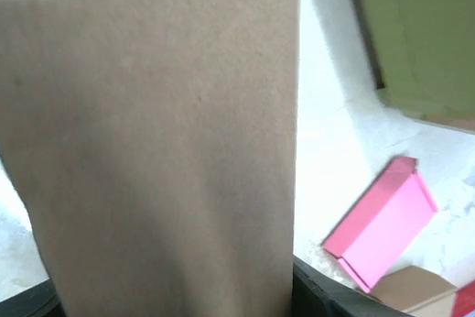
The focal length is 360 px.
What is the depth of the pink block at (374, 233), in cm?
38.7
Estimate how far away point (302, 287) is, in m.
0.098
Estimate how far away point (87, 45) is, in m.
0.060
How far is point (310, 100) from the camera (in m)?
0.329
